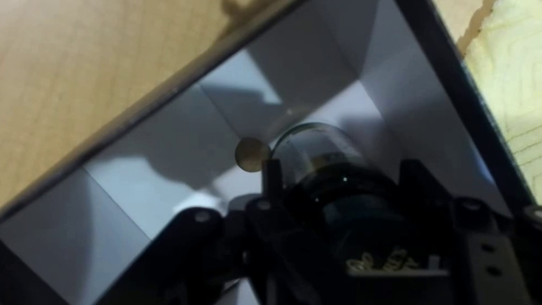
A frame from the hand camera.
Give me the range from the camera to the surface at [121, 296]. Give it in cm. 8.7 centimeters
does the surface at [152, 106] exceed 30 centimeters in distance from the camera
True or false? false
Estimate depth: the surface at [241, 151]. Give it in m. 0.223 meters
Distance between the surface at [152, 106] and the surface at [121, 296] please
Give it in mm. 53 millimeters
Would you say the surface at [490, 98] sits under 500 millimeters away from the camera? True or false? true
